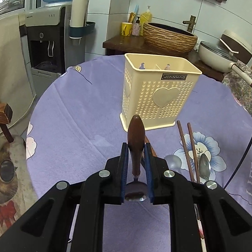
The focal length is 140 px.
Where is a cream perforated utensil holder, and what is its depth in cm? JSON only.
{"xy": [159, 91], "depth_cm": 24.6}
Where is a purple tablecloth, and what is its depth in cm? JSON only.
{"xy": [81, 128], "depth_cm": 29.1}
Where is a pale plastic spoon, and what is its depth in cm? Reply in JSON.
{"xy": [172, 162], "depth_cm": 26.0}
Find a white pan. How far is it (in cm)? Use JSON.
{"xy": [219, 57], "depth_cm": 66.5}
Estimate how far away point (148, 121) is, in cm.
30.2
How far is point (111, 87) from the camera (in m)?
0.416
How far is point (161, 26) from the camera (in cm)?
93.1
